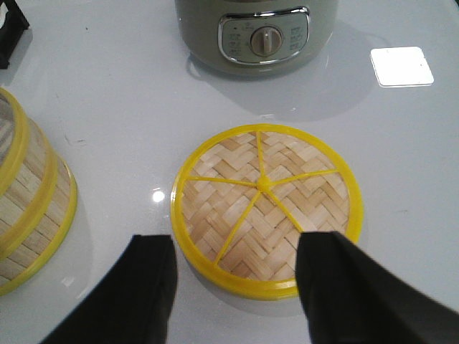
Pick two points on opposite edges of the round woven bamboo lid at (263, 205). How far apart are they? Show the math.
Real size ≈ 21.9 cm
Edge pixels: (195, 267), (329, 147)
Apparent size = √((329 - 195)² + (267 - 147)²) = 180 px
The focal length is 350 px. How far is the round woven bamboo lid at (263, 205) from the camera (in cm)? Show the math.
Distance from the camera = focal length · real size / apparent size = 350 · 21.9 / 180 = 42.6 cm
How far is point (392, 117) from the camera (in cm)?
48.8
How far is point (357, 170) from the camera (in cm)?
44.6
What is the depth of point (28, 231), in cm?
36.4
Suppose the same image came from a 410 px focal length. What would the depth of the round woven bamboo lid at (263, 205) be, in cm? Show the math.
Distance from the camera = focal length · real size / apparent size = 410 · 21.9 / 180 = 49.9 cm
